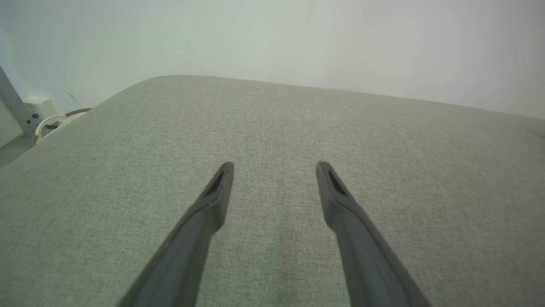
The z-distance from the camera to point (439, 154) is 0.24 m.
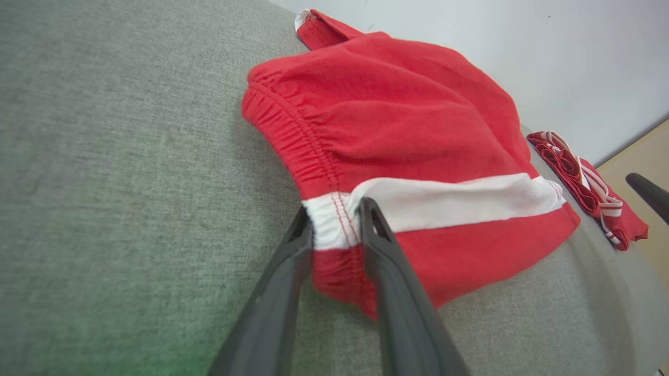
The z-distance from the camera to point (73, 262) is 0.07 m.
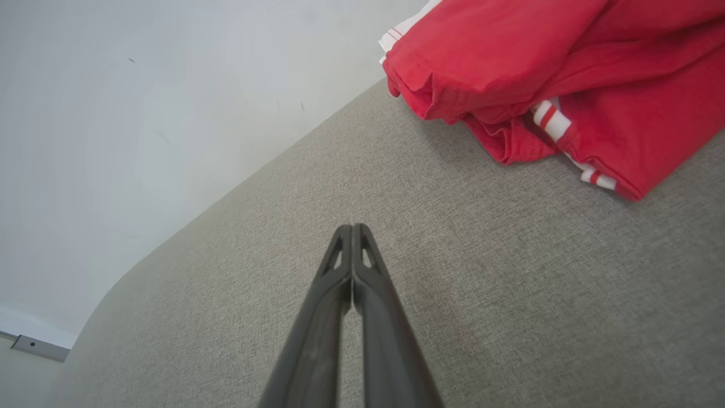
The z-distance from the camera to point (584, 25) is 0.11 m.
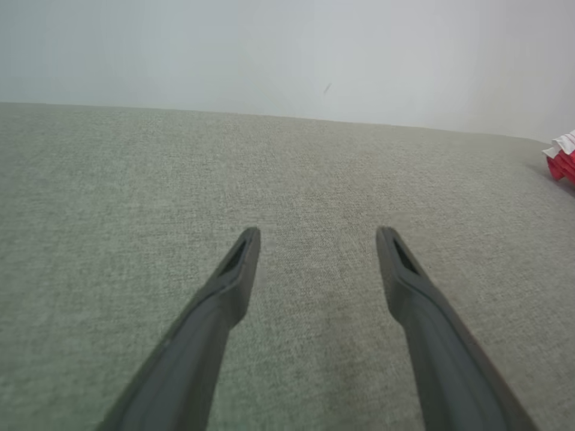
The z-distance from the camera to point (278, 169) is 0.21 m.
